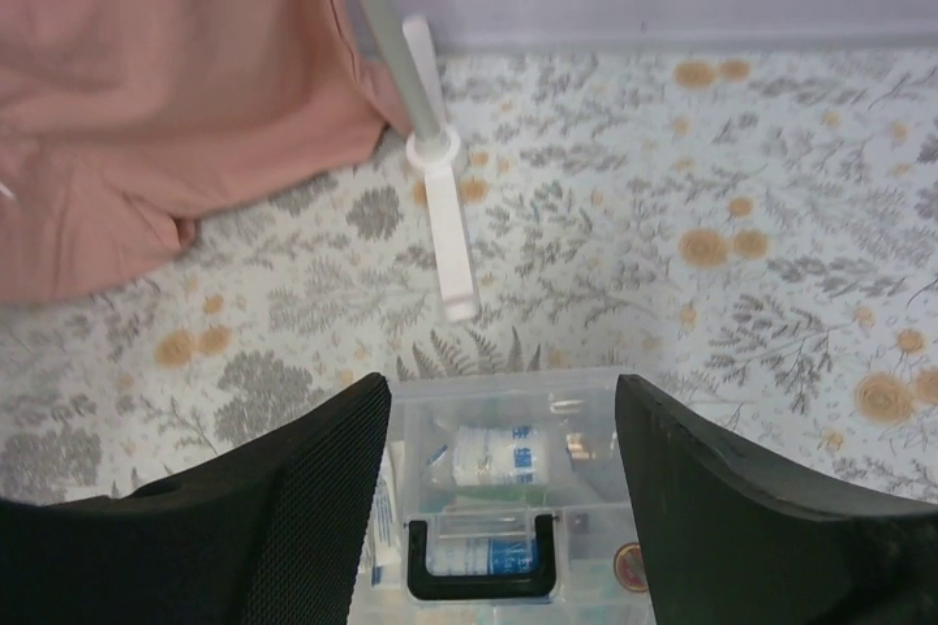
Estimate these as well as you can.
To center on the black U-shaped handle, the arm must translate right.
